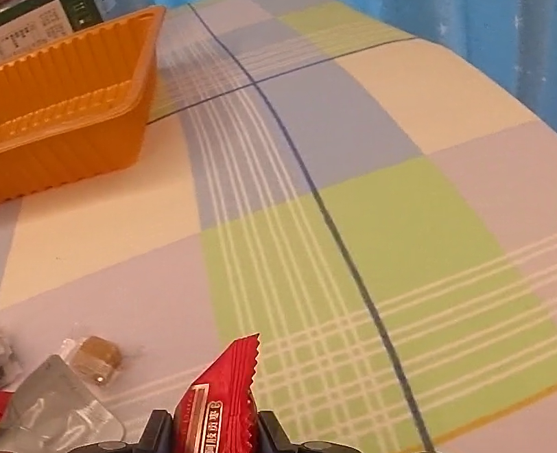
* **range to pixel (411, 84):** 39 cm
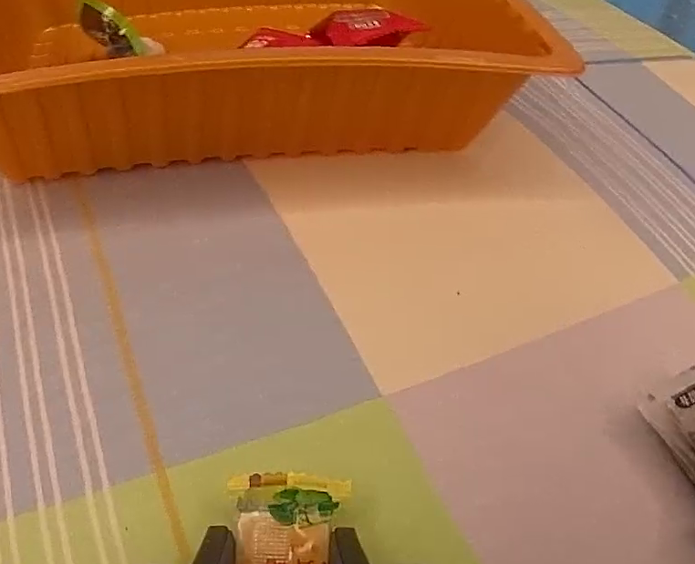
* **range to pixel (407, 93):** 27 cm
